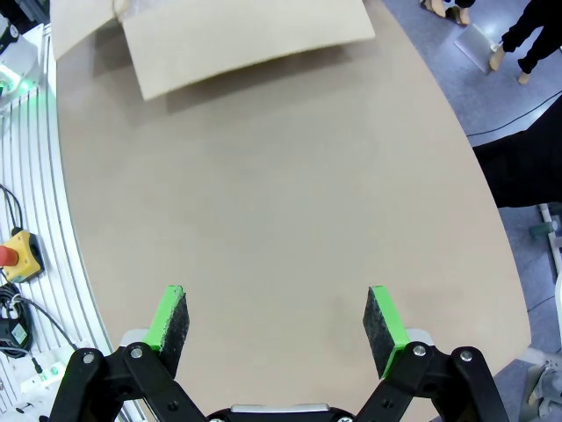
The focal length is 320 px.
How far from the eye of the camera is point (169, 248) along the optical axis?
38.7 cm

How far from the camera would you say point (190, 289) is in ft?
1.247

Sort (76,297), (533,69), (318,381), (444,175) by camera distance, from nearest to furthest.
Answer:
(318,381), (444,175), (76,297), (533,69)

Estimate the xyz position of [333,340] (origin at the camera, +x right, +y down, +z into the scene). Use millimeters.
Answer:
(66, 157, 380)

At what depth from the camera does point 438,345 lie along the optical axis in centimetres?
38.5

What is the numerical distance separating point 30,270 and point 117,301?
274mm

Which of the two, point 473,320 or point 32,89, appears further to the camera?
point 32,89

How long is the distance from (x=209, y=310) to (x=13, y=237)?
1.462ft

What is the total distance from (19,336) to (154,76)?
547mm

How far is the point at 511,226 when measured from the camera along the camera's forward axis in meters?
1.292

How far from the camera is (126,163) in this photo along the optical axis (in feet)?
1.316

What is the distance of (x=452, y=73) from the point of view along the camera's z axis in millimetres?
1458

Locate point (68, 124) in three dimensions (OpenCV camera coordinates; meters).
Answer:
(-0.337, -0.146, 0.405)

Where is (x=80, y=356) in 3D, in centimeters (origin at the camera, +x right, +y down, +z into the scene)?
(-6.7, 4.7, 8.4)

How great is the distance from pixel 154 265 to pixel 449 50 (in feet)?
6.193

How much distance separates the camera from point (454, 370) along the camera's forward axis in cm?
8.6

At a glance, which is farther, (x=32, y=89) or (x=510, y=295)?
(x=32, y=89)

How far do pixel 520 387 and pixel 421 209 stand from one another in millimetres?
1643

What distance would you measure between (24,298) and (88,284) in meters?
0.161

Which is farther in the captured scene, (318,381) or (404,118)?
(404,118)

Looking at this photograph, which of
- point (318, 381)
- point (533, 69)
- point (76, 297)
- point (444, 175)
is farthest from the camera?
point (533, 69)

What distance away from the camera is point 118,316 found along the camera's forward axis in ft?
1.204

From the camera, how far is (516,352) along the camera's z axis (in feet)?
1.273
